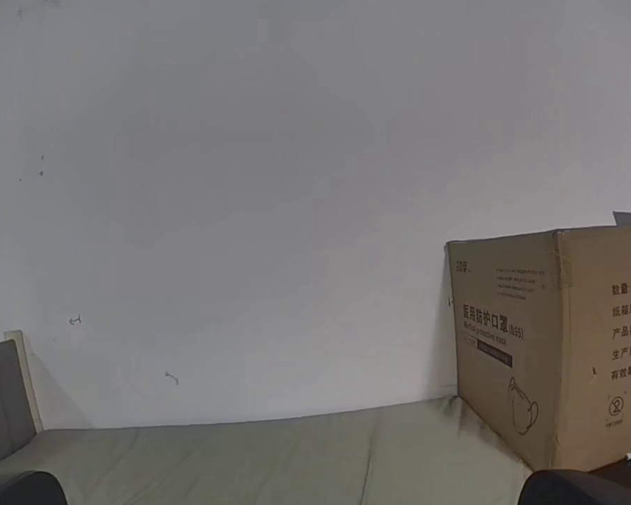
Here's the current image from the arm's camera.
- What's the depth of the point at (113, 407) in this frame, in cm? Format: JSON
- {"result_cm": 117.9}
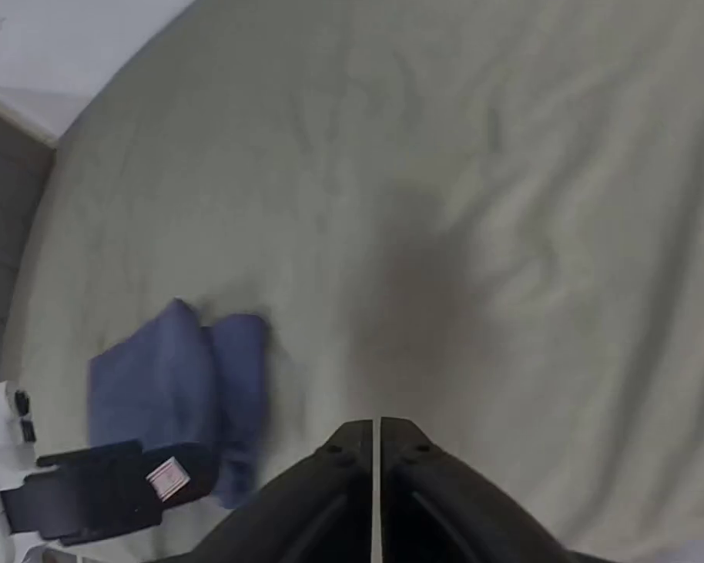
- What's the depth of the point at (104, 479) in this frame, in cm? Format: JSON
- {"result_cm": 18.8}
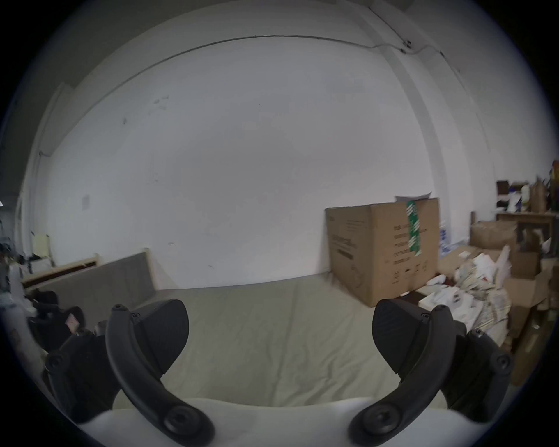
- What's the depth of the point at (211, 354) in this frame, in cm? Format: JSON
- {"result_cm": 47.0}
